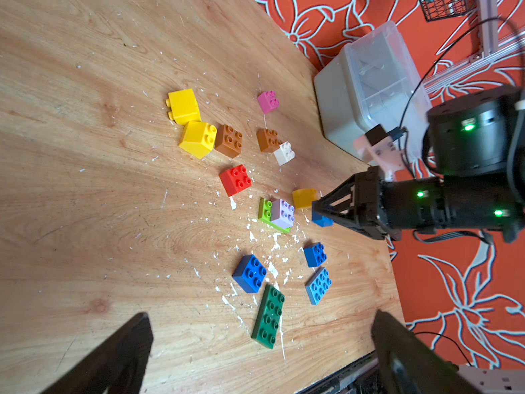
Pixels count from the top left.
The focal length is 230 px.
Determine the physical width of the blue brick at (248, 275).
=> 3.7 cm.
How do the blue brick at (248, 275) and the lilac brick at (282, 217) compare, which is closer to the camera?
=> The blue brick.
